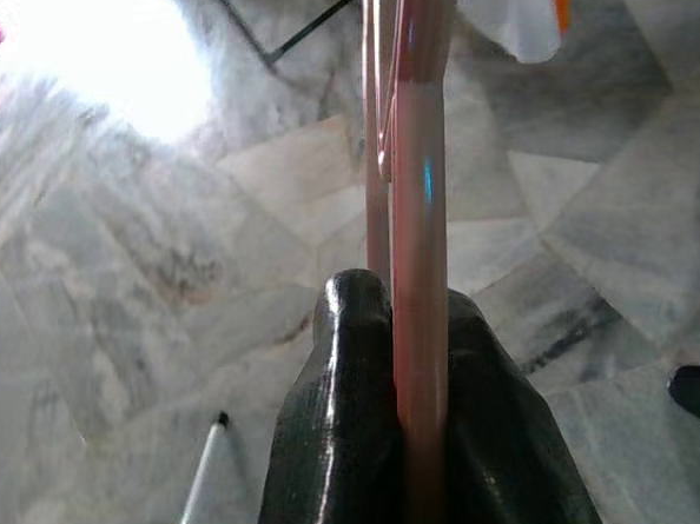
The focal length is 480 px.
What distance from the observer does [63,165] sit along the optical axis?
1418 millimetres

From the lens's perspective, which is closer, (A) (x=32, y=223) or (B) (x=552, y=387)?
(B) (x=552, y=387)

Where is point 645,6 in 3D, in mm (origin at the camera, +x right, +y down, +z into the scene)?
(592, -513, 939)

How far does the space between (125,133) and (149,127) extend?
0.084 m

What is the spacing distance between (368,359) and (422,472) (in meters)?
0.015

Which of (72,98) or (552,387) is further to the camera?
(72,98)

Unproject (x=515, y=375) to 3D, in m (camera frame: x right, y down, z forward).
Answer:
(0.022, 0.015, 0.063)

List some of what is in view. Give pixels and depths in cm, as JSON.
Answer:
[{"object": "pink bar", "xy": [421, 163], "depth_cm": 6.0}]

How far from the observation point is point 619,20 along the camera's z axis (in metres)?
0.945

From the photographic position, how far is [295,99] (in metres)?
1.165

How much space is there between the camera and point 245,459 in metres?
0.845

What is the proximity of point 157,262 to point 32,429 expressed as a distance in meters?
0.449

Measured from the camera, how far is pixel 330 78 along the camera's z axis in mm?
1151

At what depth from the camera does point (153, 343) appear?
102.4 centimetres

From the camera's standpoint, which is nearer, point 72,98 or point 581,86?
point 581,86

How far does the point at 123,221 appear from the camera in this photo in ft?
3.999

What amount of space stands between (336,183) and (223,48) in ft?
2.109

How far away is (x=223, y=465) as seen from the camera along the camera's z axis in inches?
33.66
